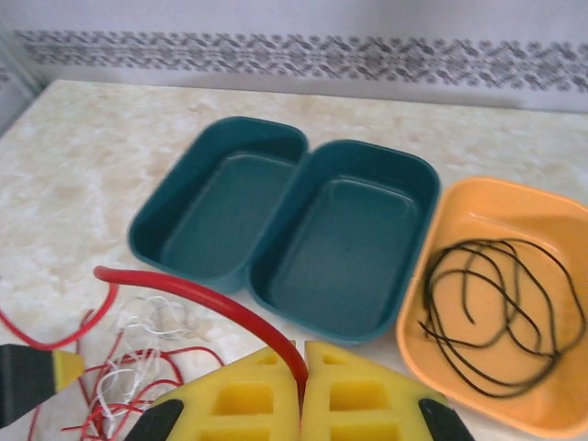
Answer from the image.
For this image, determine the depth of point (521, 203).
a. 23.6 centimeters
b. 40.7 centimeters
b

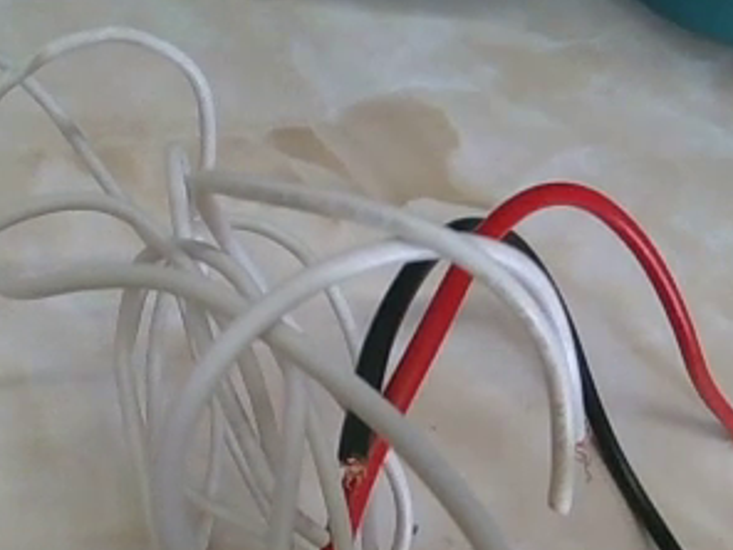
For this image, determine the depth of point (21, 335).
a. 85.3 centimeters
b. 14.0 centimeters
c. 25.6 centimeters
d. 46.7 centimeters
b

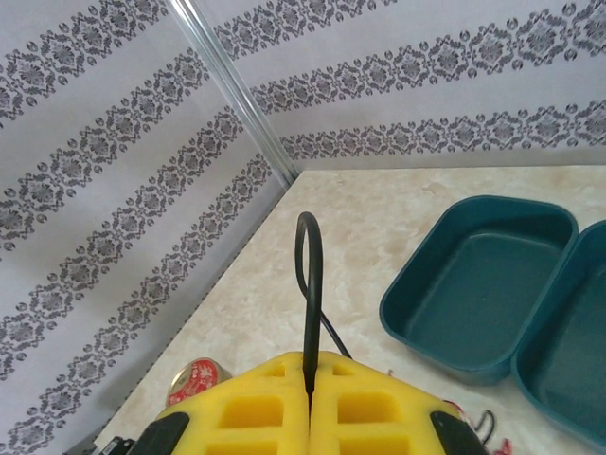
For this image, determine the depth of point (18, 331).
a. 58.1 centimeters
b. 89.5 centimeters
a

